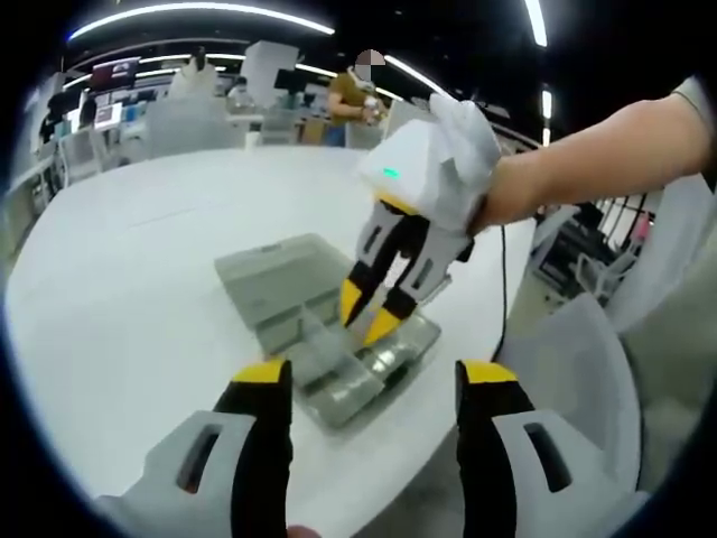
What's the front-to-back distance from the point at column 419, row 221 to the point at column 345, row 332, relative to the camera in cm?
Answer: 8.4 cm.
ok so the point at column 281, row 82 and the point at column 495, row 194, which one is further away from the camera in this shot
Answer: The point at column 281, row 82.
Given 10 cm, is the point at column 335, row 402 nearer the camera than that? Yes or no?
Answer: No.
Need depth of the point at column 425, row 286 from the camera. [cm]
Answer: 17.9 cm.
